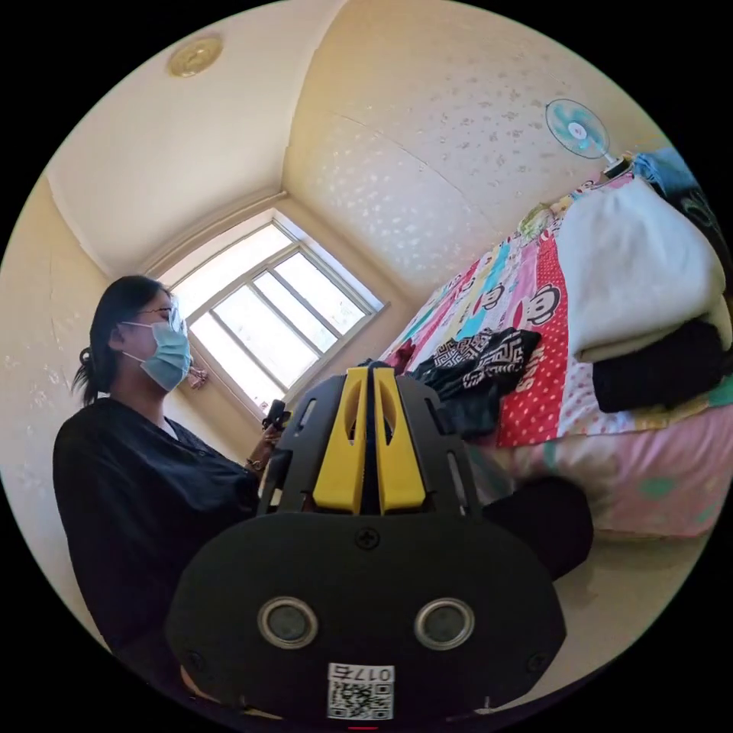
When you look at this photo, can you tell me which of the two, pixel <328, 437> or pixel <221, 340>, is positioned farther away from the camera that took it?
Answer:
pixel <221, 340>
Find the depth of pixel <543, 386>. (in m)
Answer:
0.24 metres
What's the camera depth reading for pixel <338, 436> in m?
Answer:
0.08 metres
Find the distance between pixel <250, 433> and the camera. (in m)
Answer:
1.51 metres
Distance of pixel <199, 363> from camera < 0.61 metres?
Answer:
no
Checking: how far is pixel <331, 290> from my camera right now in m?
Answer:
2.19 metres
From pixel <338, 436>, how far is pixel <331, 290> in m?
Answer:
2.34 metres
